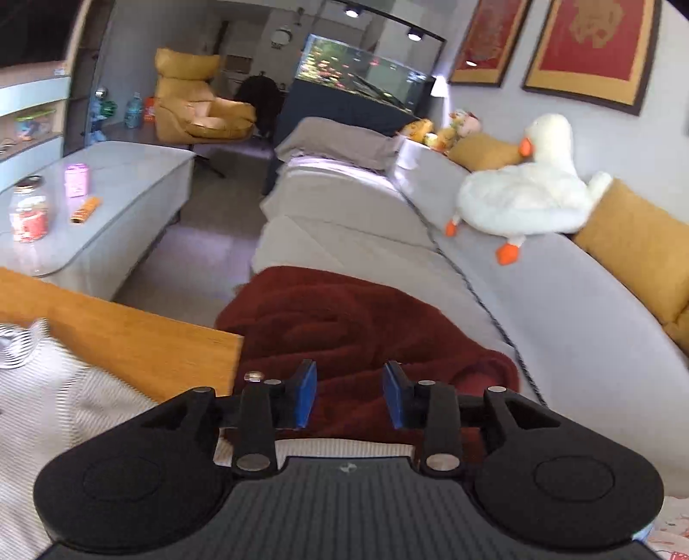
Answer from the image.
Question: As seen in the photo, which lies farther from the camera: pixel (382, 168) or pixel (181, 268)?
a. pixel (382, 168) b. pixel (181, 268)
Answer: a

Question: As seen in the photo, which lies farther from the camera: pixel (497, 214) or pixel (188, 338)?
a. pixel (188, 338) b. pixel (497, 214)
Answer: b

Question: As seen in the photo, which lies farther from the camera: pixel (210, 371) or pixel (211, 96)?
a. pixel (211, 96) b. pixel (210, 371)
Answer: a

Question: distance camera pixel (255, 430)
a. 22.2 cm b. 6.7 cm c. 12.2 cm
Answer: b

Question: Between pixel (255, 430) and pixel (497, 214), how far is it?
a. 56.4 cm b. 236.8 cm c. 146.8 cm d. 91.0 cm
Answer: d

